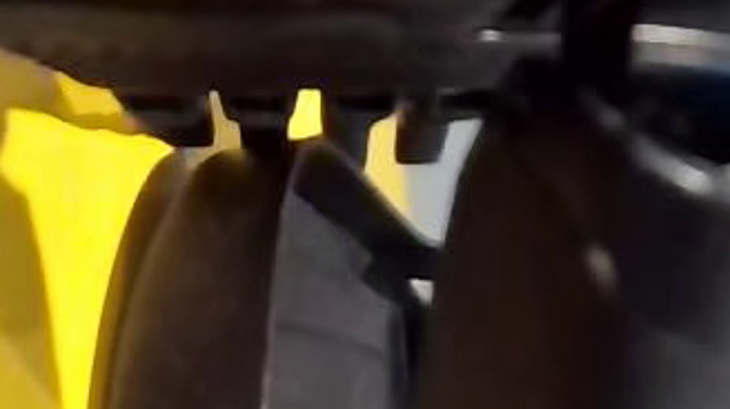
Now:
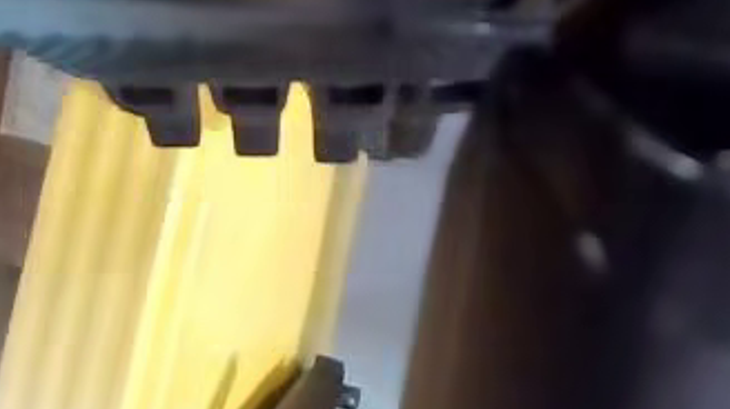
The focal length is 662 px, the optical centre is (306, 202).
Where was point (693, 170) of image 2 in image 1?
on the gripper
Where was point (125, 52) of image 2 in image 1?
on the gripper
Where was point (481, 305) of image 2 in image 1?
on the gripper
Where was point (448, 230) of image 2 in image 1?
on the gripper
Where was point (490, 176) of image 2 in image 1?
on the gripper
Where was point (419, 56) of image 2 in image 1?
on the gripper
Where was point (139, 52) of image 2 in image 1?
on the gripper
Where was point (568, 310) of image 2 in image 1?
on the gripper
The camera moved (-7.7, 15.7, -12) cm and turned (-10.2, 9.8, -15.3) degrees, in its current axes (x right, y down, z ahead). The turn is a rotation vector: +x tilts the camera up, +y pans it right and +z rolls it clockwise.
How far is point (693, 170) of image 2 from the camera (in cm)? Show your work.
Match in image 1: it moves with the camera, so can't triangulate
Estimated depth ≈ 4.3 cm
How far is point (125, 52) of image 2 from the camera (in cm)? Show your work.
Match in image 1: it moves with the camera, so can't triangulate
Estimated depth ≈ 6.8 cm
